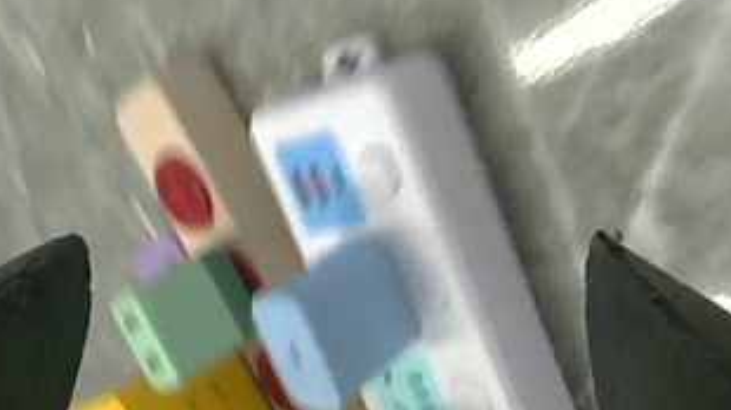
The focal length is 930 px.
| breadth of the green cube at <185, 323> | 4.9 cm |
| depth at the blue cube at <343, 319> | 29.7 cm |
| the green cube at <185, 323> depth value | 34.9 cm |
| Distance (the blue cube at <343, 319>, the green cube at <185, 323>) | 8.1 cm |
